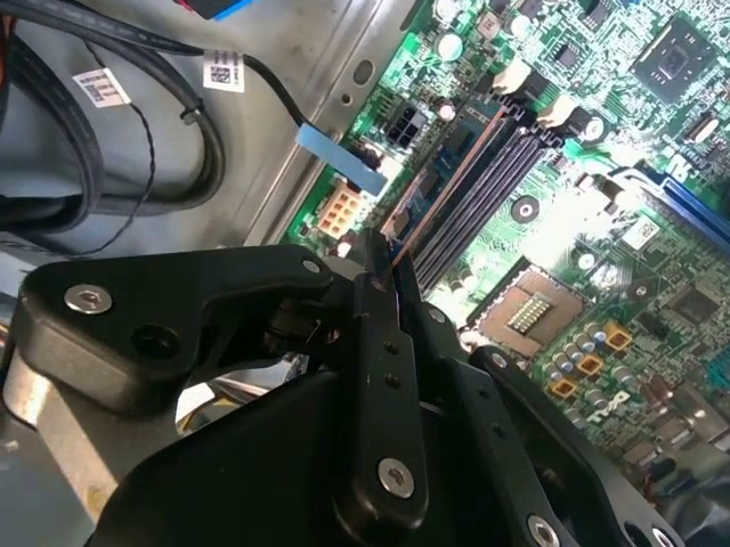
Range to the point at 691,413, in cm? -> Roughly 24.0 cm.
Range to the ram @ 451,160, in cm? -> Roughly 17.0 cm.
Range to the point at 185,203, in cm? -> Roughly 19.0 cm.
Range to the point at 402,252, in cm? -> Roughly 14.7 cm.
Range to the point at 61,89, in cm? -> Roughly 14.5 cm.
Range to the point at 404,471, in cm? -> Roughly 6.4 cm.
